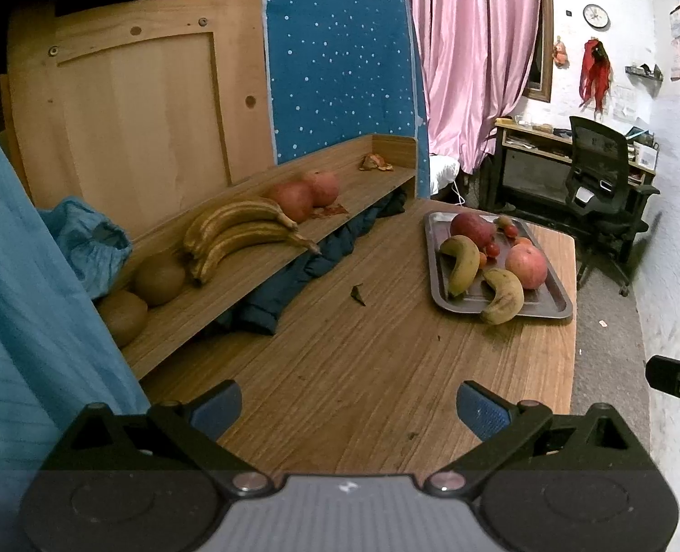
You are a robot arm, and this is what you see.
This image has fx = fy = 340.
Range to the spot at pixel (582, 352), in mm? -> 1205 mm.
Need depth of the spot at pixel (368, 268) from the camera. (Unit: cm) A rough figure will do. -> 50 cm.
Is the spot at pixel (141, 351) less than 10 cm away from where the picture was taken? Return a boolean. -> False
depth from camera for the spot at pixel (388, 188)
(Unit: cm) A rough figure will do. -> 60 cm.
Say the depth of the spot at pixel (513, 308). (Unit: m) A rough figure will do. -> 0.35 m.
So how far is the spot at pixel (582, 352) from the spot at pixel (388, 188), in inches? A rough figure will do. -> 50 in.
